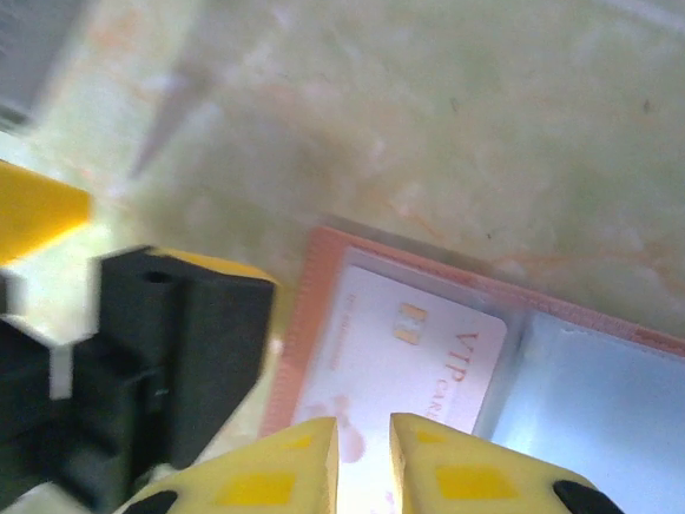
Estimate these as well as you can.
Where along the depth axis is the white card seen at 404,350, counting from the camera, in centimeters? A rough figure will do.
I'd estimate 14 cm.
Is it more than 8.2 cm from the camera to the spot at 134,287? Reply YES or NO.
YES
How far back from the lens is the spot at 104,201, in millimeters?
The depth is 223 mm.
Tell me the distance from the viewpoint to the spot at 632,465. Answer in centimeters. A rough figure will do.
About 11 cm from the camera.
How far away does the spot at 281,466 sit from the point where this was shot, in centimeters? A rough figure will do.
Estimated at 7 cm.
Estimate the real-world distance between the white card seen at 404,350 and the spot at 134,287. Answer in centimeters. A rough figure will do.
I'd say 8 cm.
